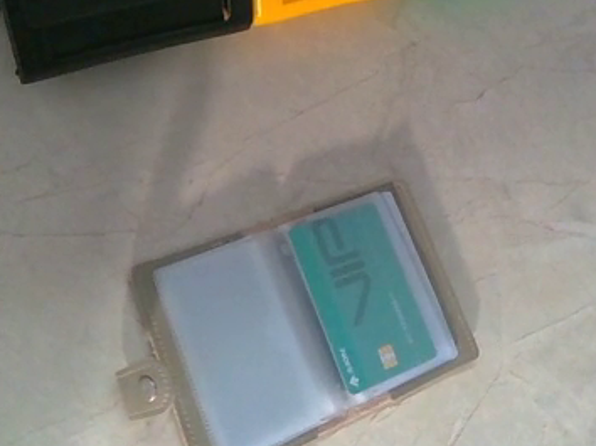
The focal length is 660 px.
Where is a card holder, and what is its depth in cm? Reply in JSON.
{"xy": [216, 379], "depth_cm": 30.5}
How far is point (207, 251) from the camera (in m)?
0.324
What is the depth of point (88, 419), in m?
0.284
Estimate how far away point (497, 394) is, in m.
0.351
